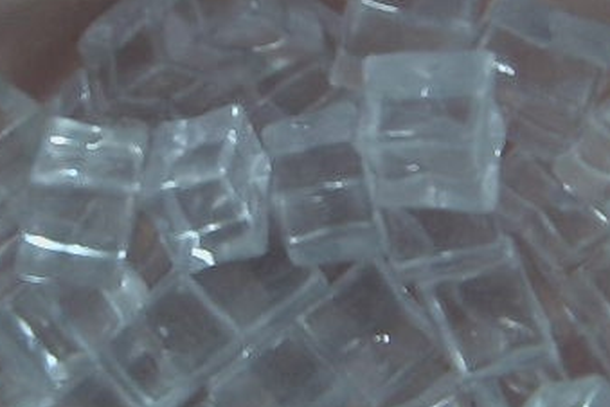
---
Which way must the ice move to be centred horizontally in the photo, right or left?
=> left
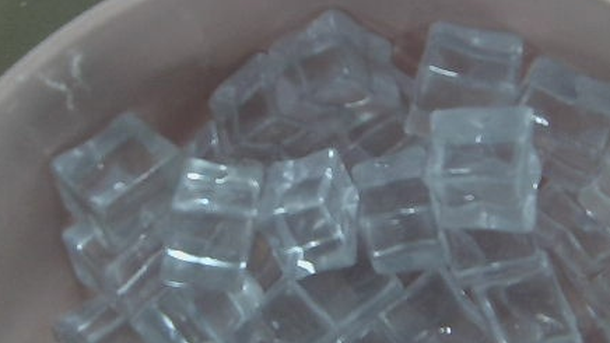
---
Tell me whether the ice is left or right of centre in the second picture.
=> right
